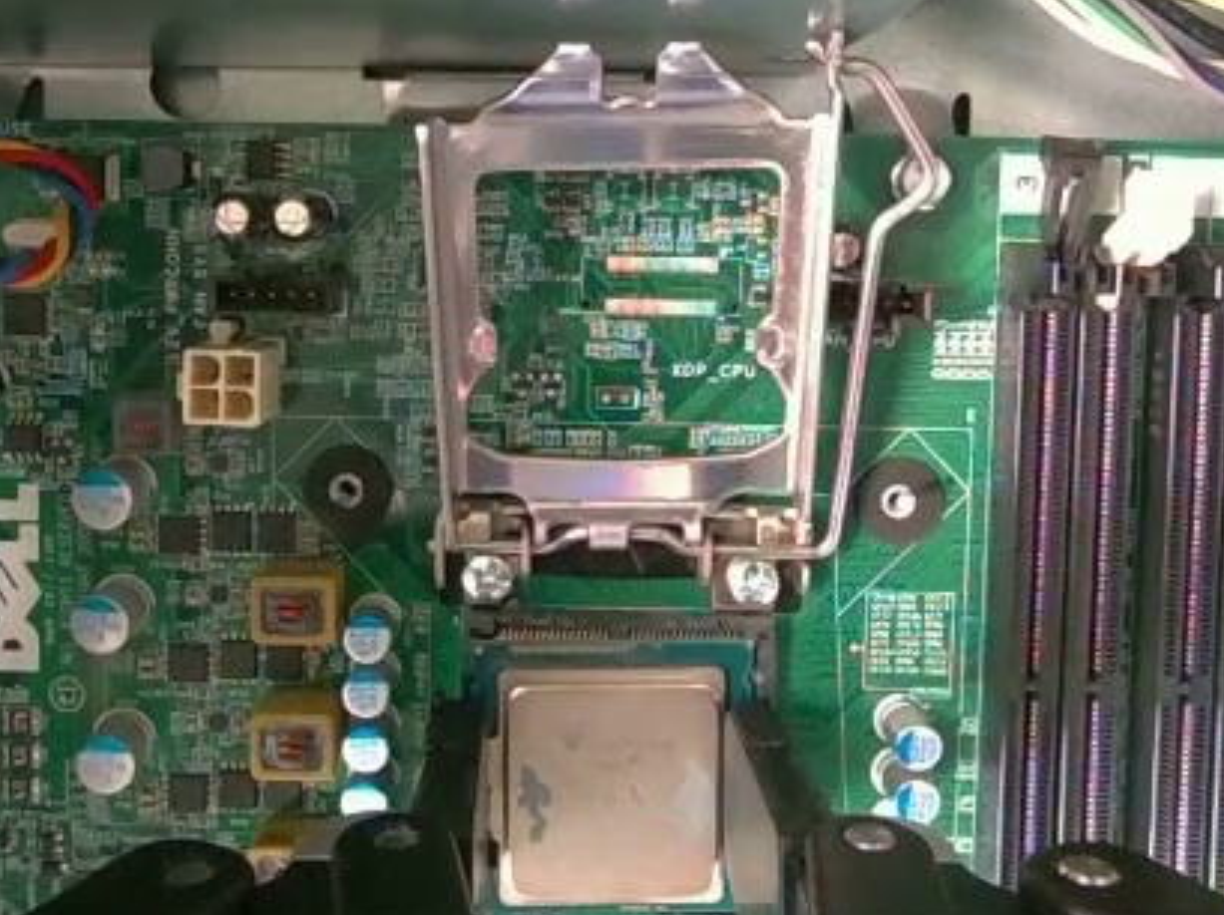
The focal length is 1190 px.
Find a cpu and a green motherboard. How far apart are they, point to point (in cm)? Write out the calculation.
Cpu: at (603, 775), depth: about 15.5 cm
Green motherboard: at (187, 554), depth: about 16.1 cm
Offset across the image: about 6.3 cm
Depth offset = 16.1 - 15.5 = 0.6 cm
Distance = sqrt(offset across the image^2 + depth offset^2) = sqrt(6.3^2 + 0.6^2) = 6.3 cm
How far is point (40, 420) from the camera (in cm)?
16.1
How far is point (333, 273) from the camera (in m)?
0.159
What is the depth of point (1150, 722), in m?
0.157
